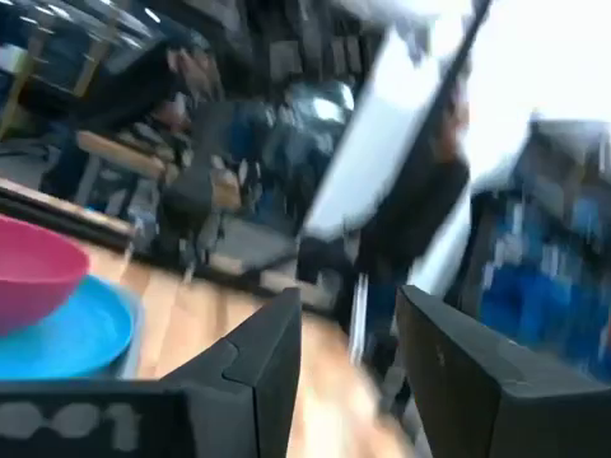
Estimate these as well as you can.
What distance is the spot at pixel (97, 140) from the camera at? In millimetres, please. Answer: 2032
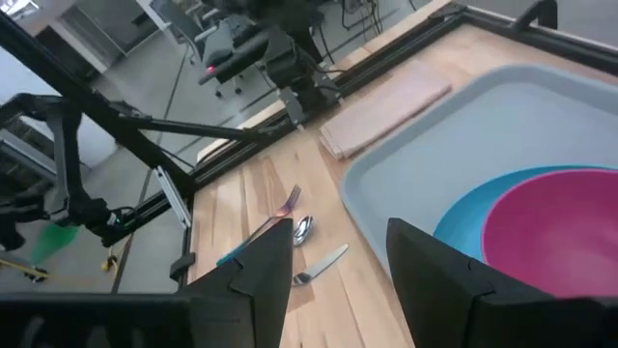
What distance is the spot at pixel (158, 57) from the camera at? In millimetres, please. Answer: 4797
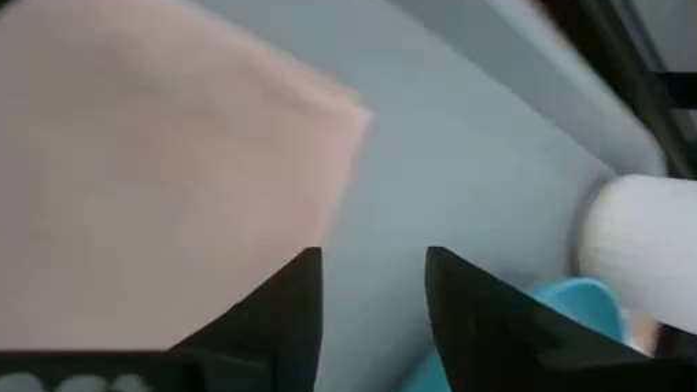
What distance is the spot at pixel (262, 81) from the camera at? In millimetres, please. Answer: 139
